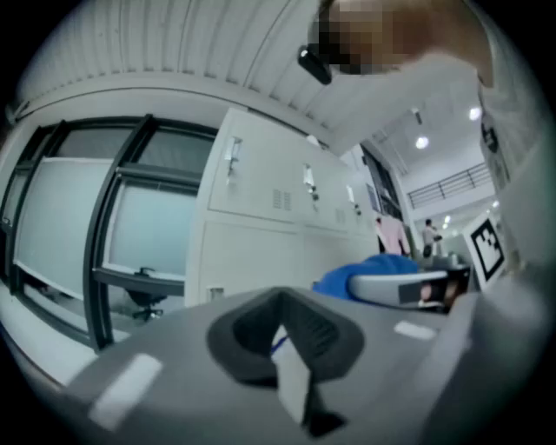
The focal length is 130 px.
depth from camera for the cloth at (340, 281) Somewhere near 0.122 m.
what's the real distance the spot at pixel (281, 175) to the spot at pixel (192, 180) Roughly 0.836 m in a straight line.
The spot at pixel (176, 142) is it farther from camera than the spot at pixel (323, 225)? Yes or no? Yes.
Estimate how far from the lens the spot at pixel (281, 175) is. About 0.432 m.
How far is the spot at pixel (176, 142) away from the cloth at (340, 281)? I get 1.692 m.
Who's farther from the camera here, the spot at pixel (372, 124) or the spot at pixel (188, 299)? Farther: the spot at pixel (372, 124)
So is the spot at pixel (360, 132) further from the camera than 0.7 m, would you say? Yes or no? Yes.
